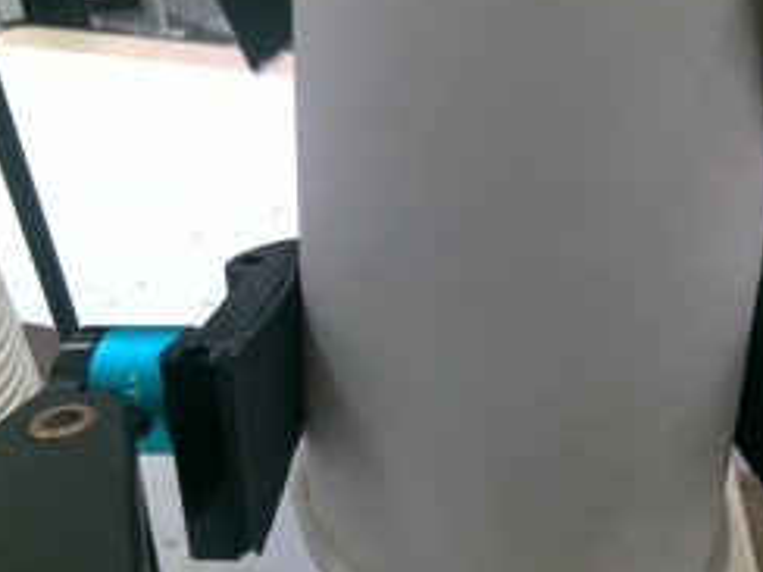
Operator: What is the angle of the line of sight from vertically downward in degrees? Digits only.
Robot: 56
